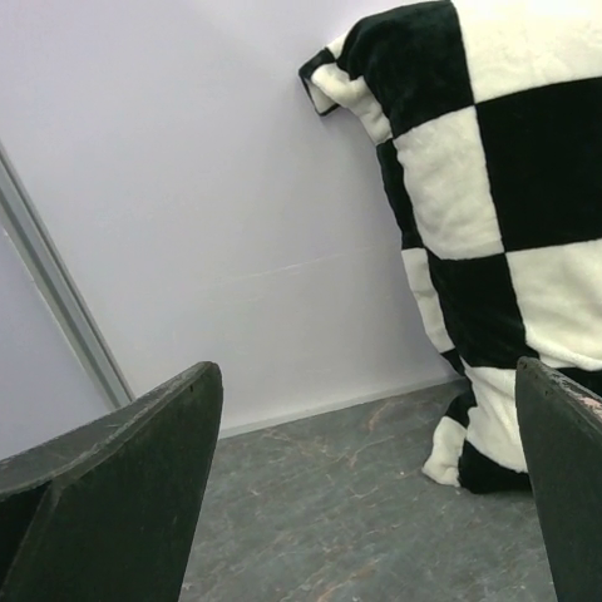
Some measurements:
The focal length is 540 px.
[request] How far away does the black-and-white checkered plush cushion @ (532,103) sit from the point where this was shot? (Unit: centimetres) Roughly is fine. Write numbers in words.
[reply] fifty-one centimetres
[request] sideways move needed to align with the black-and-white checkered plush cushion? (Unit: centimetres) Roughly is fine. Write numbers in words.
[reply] right: sixteen centimetres
